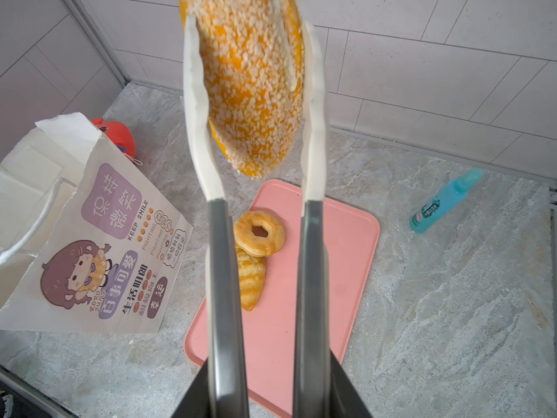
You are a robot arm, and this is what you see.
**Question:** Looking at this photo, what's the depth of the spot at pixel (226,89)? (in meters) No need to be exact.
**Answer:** 0.10m.

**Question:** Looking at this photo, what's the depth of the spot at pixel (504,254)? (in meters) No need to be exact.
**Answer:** 0.46m.

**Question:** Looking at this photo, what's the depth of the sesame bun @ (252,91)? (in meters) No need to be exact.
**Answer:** 0.10m.

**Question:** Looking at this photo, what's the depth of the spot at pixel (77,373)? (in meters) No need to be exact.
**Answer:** 0.41m.

